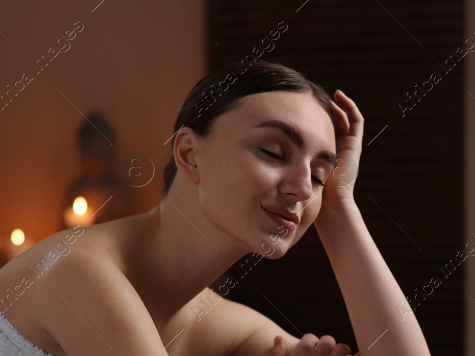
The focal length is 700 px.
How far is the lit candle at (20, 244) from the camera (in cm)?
320.1
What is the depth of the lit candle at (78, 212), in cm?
302.9
